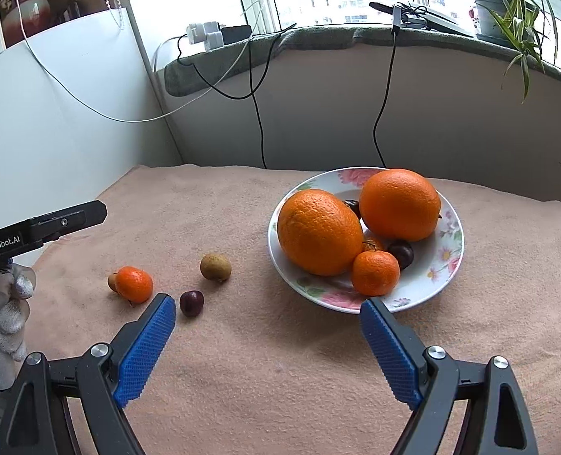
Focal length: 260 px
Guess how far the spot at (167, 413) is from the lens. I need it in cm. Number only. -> 14.3
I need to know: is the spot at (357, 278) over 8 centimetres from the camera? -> yes
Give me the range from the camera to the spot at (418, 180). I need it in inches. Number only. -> 7.5
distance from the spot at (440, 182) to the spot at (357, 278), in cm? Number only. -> 21.3
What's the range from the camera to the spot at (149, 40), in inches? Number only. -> 17.1
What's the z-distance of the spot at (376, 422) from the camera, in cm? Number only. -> 12.1
